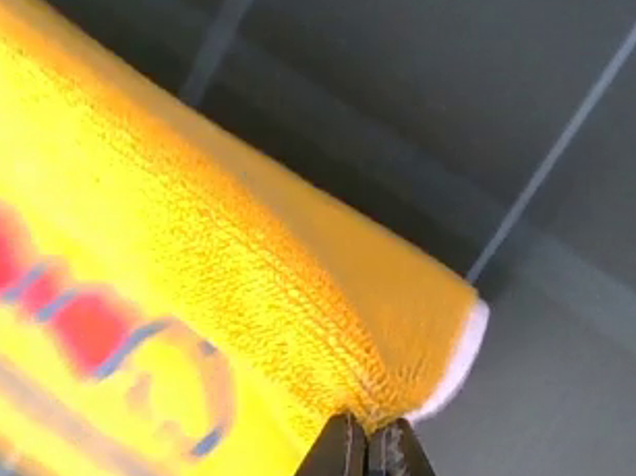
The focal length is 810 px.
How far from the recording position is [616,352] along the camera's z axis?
24.7cm

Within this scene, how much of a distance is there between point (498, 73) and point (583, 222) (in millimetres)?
52

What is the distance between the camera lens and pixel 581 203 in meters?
0.246

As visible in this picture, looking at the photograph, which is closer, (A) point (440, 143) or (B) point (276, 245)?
(B) point (276, 245)

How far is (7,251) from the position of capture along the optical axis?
0.282 metres

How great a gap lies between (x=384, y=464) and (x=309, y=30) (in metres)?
0.180

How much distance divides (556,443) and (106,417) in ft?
0.509

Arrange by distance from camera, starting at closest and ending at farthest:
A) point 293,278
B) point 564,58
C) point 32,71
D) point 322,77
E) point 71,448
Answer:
point 293,278 < point 32,71 < point 564,58 < point 322,77 < point 71,448

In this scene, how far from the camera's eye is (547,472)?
0.258 m

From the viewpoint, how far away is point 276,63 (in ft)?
0.884

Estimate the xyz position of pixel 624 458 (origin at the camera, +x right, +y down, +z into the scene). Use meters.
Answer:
(0.099, 0.071, 0.250)

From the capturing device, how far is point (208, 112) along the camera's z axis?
0.912 feet

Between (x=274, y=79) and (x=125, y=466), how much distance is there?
145 millimetres

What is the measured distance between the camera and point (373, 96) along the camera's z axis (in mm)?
261

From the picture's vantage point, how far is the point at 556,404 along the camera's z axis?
25.5cm

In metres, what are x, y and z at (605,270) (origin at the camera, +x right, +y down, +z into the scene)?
(0.089, 0.010, 0.246)

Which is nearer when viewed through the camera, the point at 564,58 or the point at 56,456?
the point at 564,58

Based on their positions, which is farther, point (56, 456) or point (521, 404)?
point (56, 456)

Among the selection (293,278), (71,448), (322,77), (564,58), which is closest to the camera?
(293,278)

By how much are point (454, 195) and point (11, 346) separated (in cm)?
16.4

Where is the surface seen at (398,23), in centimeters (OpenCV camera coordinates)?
(2.5, -6.5, 25.6)

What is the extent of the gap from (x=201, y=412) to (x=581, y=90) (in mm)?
157

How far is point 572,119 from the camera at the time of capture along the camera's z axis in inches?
9.61
